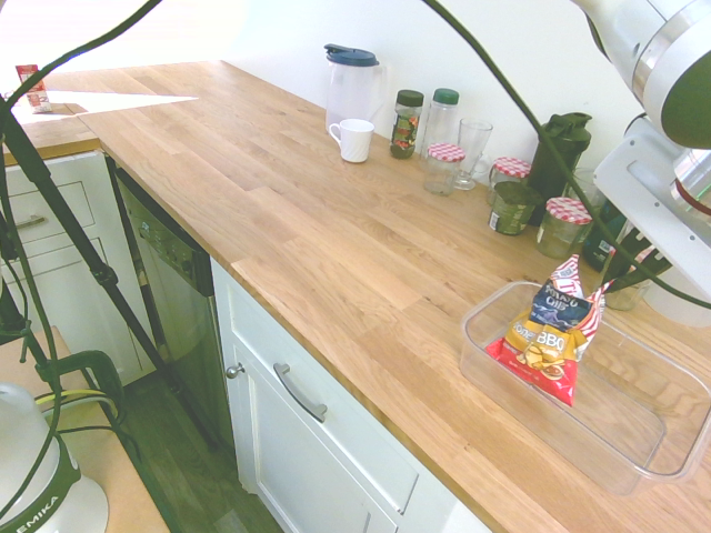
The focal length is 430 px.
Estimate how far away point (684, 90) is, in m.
0.27
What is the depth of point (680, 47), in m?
0.27
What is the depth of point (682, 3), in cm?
28.4
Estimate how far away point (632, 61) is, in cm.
31.7
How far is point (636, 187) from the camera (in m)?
0.44
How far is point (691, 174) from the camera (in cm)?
36.4
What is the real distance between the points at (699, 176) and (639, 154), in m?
0.08
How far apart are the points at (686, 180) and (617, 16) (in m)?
0.15
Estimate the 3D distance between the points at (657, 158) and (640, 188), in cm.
3.3
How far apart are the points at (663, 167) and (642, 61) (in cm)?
14.6
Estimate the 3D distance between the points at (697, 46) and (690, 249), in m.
0.21
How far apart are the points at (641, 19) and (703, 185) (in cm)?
14.6
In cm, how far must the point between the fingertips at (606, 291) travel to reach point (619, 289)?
3.1
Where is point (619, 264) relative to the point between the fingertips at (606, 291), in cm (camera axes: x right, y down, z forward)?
-0.6, -3.2, -3.7
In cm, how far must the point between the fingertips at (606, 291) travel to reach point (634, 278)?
5.4
